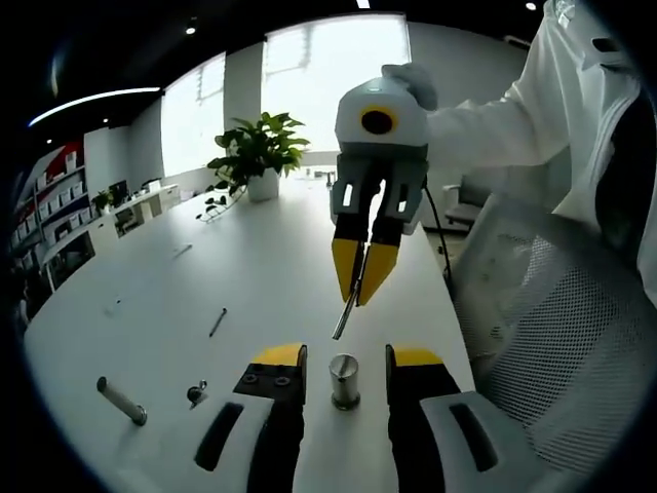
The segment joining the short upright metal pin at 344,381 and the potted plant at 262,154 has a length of 79.2cm.
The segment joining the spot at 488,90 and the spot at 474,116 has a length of 252.6cm.
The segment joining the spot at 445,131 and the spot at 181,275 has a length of 49.5cm.
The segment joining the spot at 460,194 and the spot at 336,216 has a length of 190.7cm.
